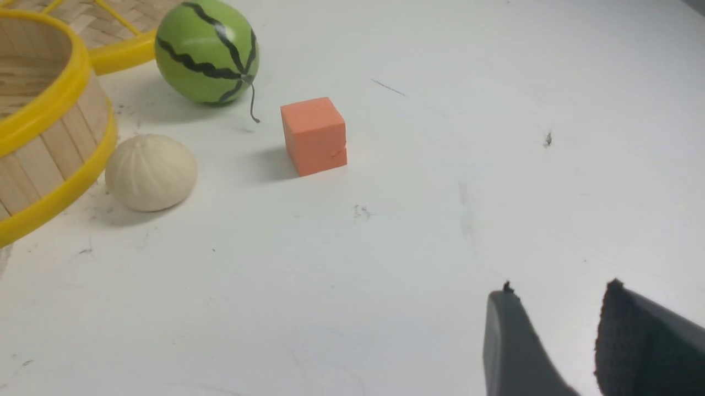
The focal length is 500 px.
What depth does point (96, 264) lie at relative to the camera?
11.07 inches

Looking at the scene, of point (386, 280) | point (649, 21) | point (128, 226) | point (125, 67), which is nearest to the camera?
point (386, 280)

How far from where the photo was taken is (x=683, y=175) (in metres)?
0.327

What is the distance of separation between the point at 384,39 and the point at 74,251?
332 millimetres

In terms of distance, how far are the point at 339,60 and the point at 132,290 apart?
0.280 meters

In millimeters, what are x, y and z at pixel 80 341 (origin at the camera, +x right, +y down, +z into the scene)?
(-138, 66, 245)

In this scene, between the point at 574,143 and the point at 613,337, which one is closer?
the point at 613,337

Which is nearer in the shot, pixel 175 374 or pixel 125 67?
pixel 175 374

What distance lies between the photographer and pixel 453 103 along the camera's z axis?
1.309 ft

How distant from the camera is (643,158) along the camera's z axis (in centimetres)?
34.1

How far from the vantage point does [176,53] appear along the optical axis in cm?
35.8

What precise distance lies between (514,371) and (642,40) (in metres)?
0.493

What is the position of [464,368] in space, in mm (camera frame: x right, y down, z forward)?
(46, 74, 230)

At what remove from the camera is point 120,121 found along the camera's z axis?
1.274ft

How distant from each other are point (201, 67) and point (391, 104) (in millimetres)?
145

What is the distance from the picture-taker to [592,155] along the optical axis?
34.4cm

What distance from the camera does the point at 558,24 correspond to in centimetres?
50.3

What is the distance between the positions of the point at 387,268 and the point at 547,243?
9.3 centimetres

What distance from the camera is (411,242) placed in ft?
0.945

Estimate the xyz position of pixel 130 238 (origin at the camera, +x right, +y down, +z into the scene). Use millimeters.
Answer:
(-137, 19, 295)

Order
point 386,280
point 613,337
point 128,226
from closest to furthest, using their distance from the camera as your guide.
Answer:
point 613,337
point 386,280
point 128,226

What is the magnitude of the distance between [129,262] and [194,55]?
159 millimetres

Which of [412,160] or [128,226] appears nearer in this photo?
[128,226]
